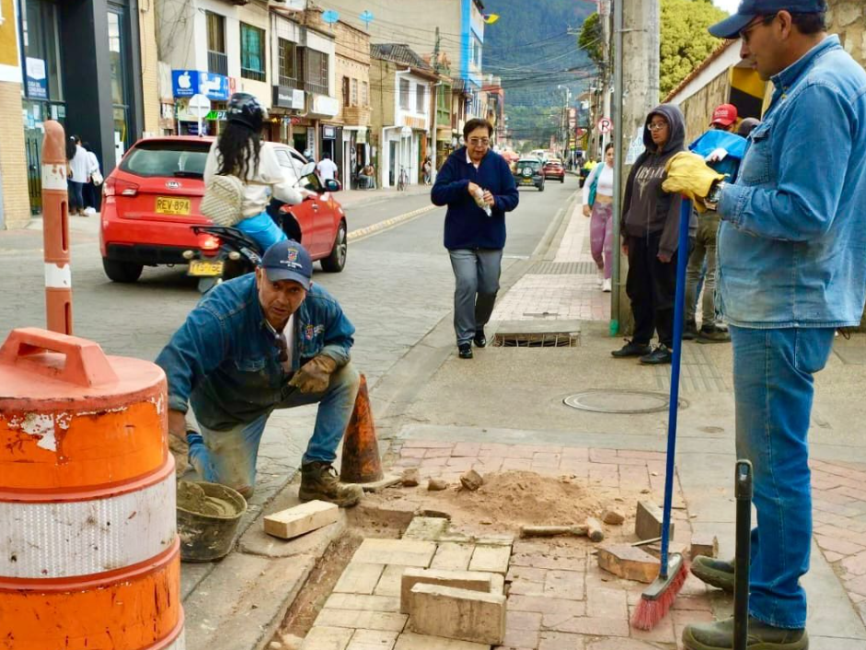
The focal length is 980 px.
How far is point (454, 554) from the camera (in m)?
3.764
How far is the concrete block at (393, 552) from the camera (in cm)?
384.2
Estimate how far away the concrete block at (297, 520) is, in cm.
396.9
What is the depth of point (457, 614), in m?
3.141
